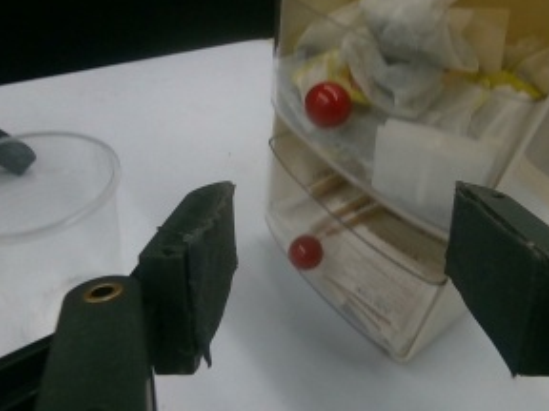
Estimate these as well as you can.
In camera coordinates, the little red round knob has a depth of 19.9 centimeters.
The physical width of the little red round knob comes out to 1.7 centimeters.
